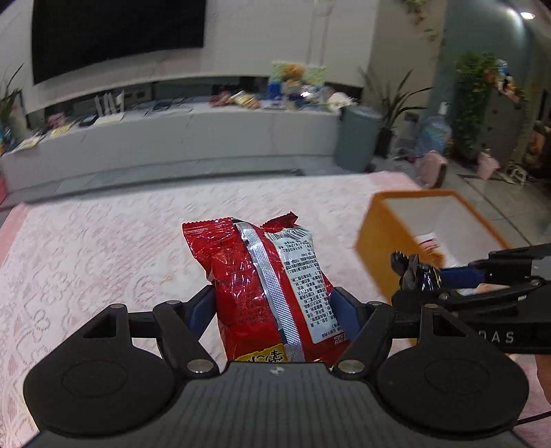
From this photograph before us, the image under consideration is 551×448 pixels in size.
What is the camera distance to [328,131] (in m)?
1.528

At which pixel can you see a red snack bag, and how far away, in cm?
(264, 279), 13.9 cm

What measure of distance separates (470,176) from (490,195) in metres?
0.295

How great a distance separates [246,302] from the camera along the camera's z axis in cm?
13.3

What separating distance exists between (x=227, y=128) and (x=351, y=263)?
1.231m

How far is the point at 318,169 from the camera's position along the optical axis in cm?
152.2

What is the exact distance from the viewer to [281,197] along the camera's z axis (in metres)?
0.530

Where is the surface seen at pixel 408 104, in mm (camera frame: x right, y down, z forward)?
(1070, -1028, 1698)

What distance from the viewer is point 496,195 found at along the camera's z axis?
5.475 ft

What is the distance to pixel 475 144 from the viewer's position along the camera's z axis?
1816 mm

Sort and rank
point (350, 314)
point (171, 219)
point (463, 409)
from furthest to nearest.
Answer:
point (171, 219) > point (350, 314) > point (463, 409)

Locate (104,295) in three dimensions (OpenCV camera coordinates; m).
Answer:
(-0.254, 0.094, 0.309)

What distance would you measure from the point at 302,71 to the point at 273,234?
5.396 feet

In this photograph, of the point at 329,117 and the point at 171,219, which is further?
the point at 329,117

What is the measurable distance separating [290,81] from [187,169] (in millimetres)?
841

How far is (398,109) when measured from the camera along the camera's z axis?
5.111 feet

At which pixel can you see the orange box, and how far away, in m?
[379,242], 0.353 m

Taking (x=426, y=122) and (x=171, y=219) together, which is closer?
(x=171, y=219)

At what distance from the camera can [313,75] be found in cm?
147.6
